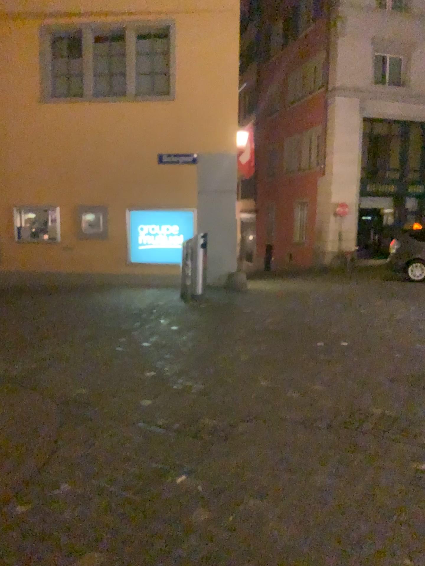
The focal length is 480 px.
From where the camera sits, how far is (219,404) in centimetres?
381

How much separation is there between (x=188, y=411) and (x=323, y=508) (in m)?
1.47

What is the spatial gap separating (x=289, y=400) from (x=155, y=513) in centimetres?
177

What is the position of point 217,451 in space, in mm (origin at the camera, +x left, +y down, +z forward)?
(-34, 1117, 3049)

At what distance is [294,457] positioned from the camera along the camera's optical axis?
2947 millimetres

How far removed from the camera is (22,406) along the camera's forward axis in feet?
12.4

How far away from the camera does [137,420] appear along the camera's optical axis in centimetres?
351

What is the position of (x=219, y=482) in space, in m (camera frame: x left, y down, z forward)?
(-0.04, 1.16, 2.68)

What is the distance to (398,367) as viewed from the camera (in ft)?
15.3

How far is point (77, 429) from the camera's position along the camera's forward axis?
3.38m

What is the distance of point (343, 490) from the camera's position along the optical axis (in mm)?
2570

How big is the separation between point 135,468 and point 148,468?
0.08 metres

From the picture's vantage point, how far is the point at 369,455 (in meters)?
2.95

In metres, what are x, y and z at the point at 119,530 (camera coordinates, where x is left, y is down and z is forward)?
(0.44, 1.21, 2.28)

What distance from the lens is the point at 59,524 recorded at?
2.34 m
